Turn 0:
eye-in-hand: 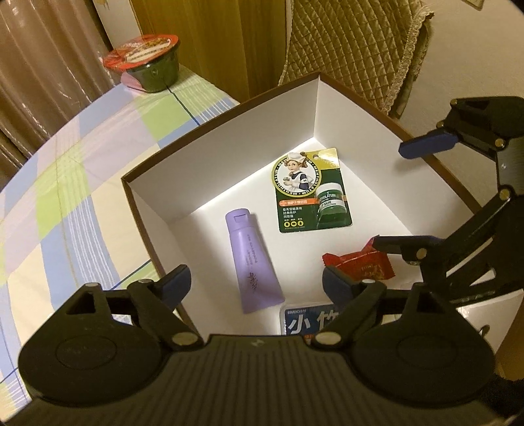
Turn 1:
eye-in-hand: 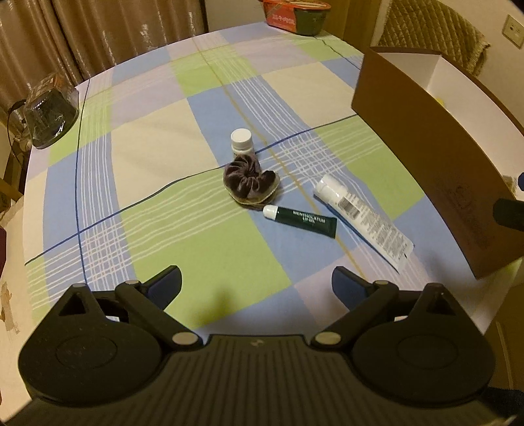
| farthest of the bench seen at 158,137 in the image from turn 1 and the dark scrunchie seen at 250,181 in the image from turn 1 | the bench |
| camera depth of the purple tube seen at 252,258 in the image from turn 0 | 25.5 centimetres |
